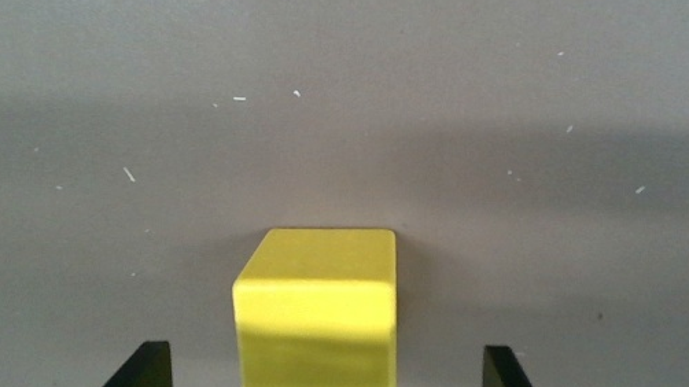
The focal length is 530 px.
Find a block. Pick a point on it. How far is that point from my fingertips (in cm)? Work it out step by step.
Where the fingertips would meet: at (332, 358), depth ≈ 16.4 cm
Block: at (319, 321), depth ≈ 16.5 cm
Forward = object depth − fingertip depth = 16.5 − 16.4 = 0.1 cm
Right of the fingertips ≈ -0.4 cm
Down from the fingertips ≈ -1.1 cm
Total distance = √(forward² + right² + down²) = √(0.1² + (-0.4)² + (-1.1)²) = 1.2 cm
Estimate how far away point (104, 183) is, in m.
0.21
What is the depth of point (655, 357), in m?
0.21
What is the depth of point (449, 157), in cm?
19.7
